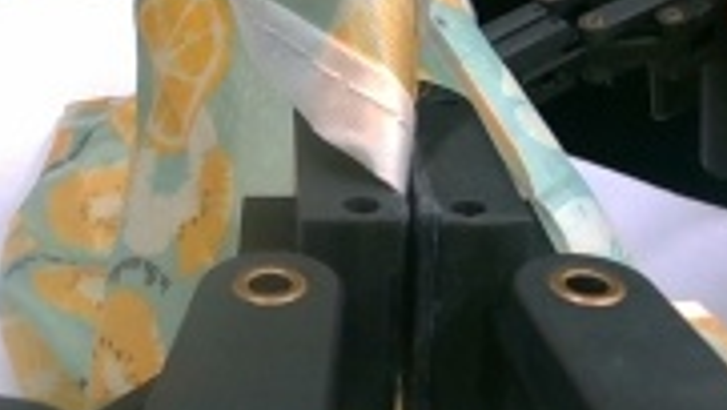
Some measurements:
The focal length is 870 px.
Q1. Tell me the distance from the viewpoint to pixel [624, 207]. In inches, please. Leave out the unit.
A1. 19.0

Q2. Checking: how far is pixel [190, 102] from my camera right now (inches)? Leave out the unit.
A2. 7.1

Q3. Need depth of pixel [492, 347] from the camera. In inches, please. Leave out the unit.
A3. 3.5

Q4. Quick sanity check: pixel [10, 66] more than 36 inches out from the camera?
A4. No.

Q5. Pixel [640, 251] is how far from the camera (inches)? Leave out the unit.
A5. 18.0

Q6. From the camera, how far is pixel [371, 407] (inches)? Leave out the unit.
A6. 3.6

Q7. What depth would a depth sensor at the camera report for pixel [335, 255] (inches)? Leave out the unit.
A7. 3.4

